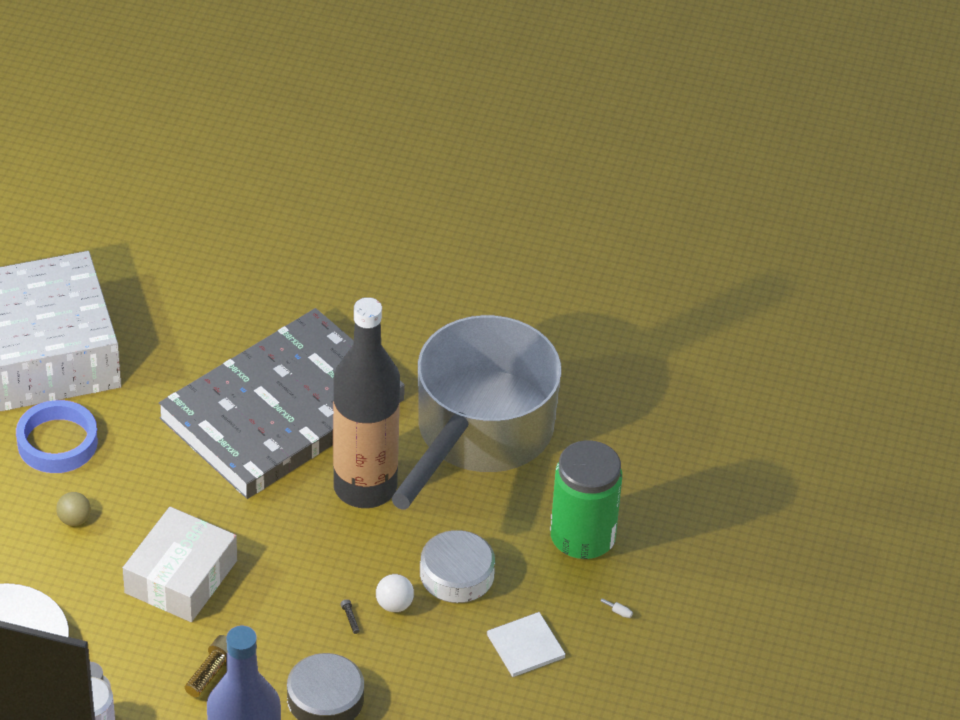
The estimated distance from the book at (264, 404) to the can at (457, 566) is 0.34 m.
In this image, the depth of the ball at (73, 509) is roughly 3.45 m.
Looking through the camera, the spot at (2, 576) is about 3.43 m away.
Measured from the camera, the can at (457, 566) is 3.42 m away.
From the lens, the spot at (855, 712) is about 3.34 m away.
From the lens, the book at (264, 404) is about 3.58 m away.
